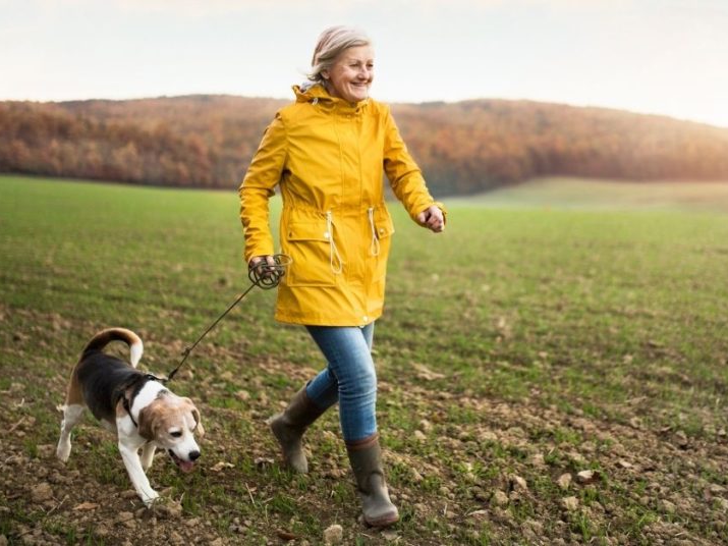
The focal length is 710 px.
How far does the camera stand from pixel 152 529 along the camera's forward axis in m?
3.74

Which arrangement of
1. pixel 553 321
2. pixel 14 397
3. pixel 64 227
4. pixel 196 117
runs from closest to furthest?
1. pixel 14 397
2. pixel 553 321
3. pixel 64 227
4. pixel 196 117

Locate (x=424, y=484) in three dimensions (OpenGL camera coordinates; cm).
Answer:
(36, -126, -422)

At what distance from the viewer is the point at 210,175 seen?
4130 centimetres

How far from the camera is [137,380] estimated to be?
3884mm

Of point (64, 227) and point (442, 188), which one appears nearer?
point (64, 227)

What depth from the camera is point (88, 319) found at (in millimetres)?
8300

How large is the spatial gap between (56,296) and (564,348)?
6.41m

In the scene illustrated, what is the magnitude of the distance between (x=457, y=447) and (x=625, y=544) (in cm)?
142

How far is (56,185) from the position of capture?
34.3m

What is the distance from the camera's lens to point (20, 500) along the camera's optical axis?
4012 millimetres

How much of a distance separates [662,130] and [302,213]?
51891 mm

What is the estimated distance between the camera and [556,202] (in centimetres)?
4873

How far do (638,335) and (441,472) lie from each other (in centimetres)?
443

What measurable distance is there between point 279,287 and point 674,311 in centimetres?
724

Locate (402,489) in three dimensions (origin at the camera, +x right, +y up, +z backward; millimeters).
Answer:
(230, -1275, -4171)

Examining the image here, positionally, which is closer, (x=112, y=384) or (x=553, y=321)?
(x=112, y=384)

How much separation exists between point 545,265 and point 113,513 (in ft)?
37.4

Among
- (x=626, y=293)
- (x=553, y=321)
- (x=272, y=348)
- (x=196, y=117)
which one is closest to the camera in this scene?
(x=272, y=348)

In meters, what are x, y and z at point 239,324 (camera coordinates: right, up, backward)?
(-1.43, -0.60, -8.36)

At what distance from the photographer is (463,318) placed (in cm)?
885

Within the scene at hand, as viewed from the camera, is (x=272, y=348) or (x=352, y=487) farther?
(x=272, y=348)

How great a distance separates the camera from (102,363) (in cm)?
422
